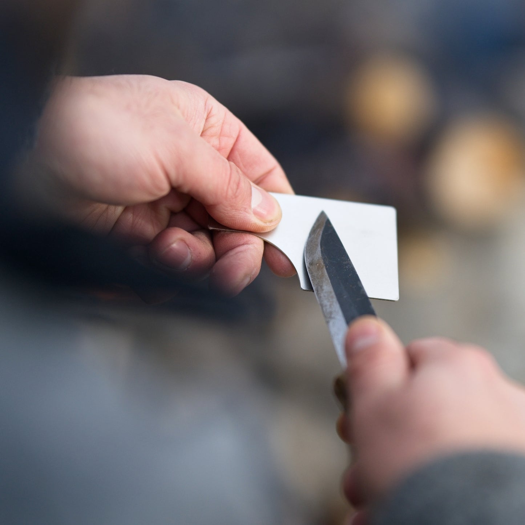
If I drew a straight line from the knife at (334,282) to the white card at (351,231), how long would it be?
about 5.0cm
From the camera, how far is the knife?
about 29.9cm
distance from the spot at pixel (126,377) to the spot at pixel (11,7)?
about 18.6cm
